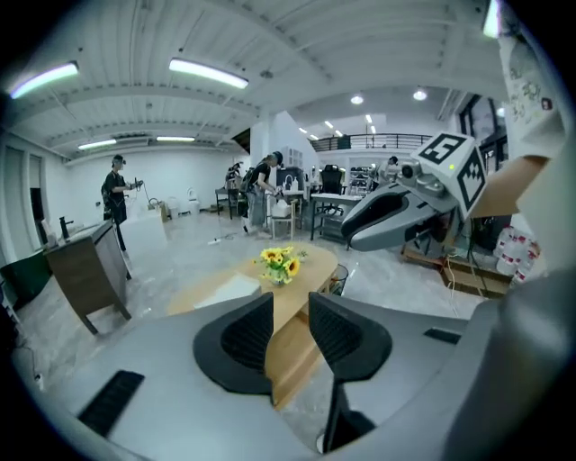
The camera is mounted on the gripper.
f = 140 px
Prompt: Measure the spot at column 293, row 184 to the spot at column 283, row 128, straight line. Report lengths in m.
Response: 2.61 m

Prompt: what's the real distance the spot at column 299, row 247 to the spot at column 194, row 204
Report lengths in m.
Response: 5.15 m

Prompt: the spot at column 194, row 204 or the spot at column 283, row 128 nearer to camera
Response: The spot at column 283, row 128

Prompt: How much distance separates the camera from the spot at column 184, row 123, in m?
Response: 2.69 m

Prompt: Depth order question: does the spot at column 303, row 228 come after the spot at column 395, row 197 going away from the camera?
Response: Yes

